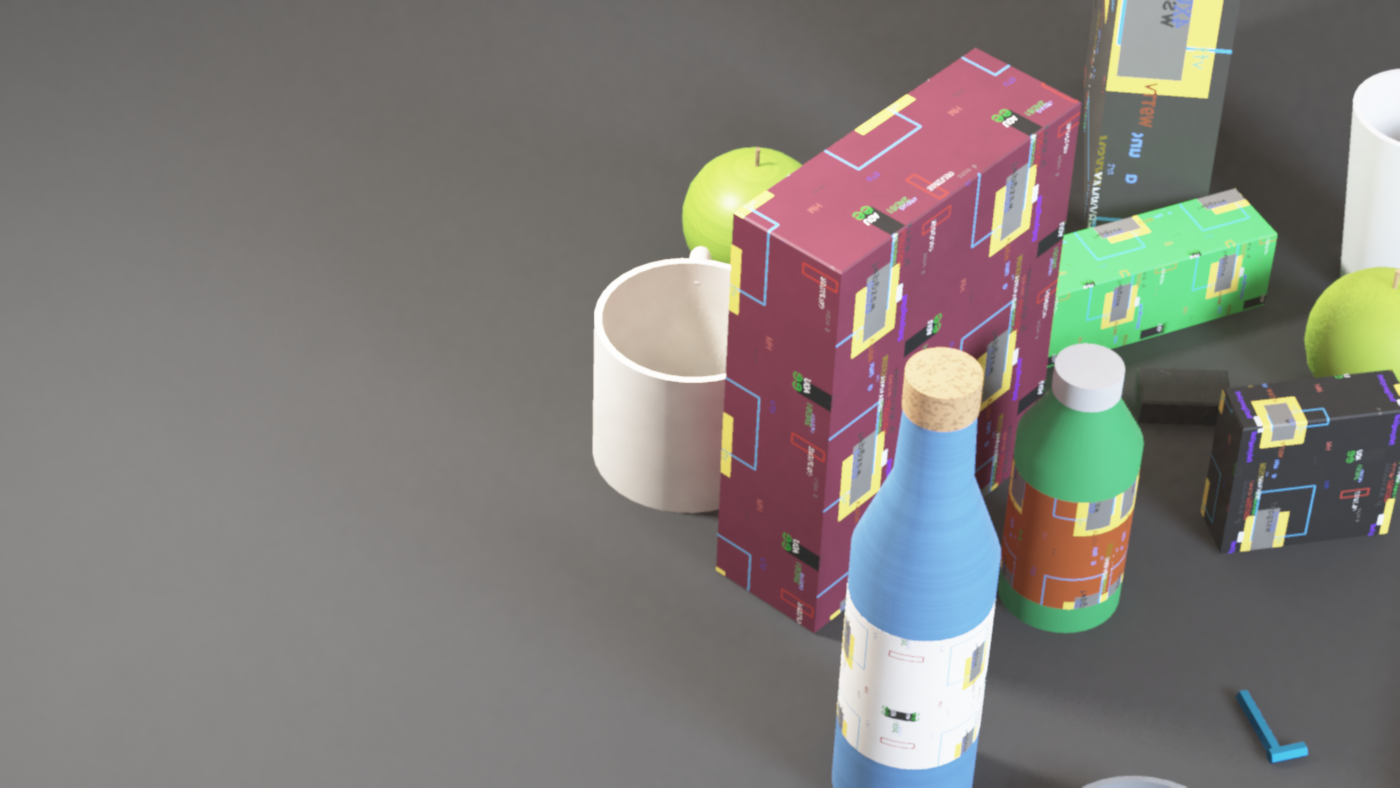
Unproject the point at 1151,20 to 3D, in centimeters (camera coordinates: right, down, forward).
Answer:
(21.6, -17.9, 163.2)

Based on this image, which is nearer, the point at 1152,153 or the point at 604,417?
the point at 604,417

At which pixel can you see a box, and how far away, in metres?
(1304, 461), 1.538 metres

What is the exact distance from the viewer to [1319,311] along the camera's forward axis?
1624 mm

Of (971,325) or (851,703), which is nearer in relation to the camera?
(851,703)

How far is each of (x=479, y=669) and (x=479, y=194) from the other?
339mm

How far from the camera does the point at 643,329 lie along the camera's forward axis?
1608 mm

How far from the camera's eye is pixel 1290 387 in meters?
1.54

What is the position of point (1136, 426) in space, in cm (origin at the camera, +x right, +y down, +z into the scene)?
(19.0, 1.4, 148.3)

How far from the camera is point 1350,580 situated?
155.8 centimetres

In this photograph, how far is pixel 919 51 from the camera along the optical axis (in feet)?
6.10

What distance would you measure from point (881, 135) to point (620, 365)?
0.560 ft

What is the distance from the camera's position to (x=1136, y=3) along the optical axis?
1.63 m

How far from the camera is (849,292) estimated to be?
4.582ft

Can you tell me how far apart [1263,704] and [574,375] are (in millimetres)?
373

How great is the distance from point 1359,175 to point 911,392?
44.7 centimetres

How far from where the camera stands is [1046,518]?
148.6 centimetres
